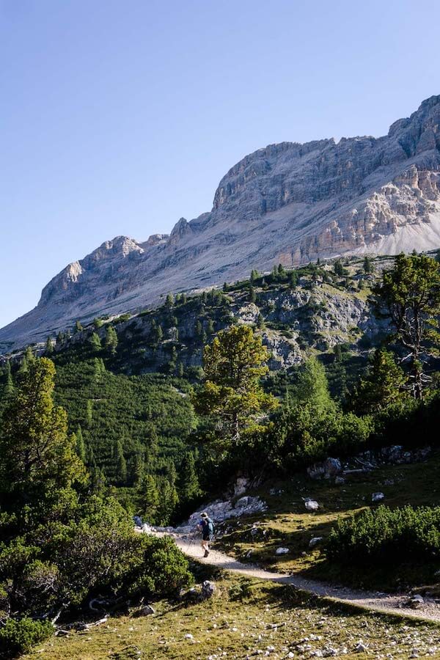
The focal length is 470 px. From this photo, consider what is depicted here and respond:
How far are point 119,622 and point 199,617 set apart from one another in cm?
322

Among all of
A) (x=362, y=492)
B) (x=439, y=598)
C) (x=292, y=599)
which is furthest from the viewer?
(x=362, y=492)

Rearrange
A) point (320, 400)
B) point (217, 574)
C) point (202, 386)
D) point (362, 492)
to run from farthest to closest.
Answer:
1. point (320, 400)
2. point (202, 386)
3. point (362, 492)
4. point (217, 574)

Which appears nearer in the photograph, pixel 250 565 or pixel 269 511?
pixel 250 565

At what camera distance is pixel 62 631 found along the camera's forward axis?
15.5 metres

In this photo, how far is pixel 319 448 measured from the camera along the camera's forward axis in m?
25.3

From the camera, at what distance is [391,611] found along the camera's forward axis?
11.0 metres

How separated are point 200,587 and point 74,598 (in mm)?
4677

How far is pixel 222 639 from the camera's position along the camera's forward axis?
11633mm

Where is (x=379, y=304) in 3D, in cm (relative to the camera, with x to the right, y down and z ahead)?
(1225, -194, 3572)

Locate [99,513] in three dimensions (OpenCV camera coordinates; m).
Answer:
(-5.27, 8.03, 20.33)

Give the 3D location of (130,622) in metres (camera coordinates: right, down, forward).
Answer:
(-2.89, 9.41, 14.94)

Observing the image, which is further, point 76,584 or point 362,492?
point 362,492

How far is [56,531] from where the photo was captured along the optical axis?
66.3 ft

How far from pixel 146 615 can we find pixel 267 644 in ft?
20.5

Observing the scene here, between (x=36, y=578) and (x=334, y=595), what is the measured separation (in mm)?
10683

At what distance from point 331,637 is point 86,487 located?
2367 cm

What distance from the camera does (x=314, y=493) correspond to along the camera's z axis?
22.7 m

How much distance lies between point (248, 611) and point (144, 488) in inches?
2771

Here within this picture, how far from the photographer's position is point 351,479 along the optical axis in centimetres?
2347

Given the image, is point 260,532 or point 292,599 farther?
point 260,532

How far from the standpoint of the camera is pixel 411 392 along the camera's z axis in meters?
39.3

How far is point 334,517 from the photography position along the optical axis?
19.1 meters
